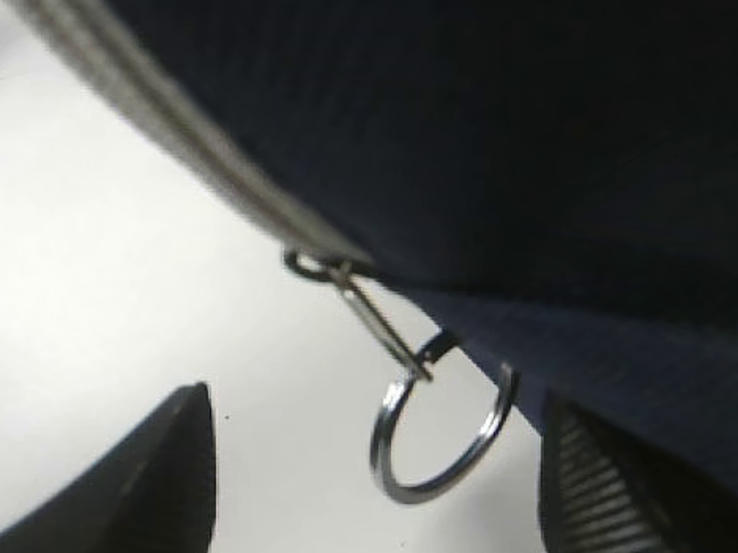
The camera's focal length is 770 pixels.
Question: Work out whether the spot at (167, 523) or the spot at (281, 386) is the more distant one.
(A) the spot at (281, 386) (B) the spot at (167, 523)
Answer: (A) the spot at (281, 386)

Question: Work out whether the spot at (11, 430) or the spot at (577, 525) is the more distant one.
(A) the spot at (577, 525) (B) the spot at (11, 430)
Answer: (B) the spot at (11, 430)

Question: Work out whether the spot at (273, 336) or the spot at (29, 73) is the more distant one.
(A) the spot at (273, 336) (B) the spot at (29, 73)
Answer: (B) the spot at (29, 73)

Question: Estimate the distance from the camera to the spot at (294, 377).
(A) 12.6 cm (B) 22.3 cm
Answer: (B) 22.3 cm

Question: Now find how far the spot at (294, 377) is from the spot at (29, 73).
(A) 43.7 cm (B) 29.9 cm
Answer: (B) 29.9 cm

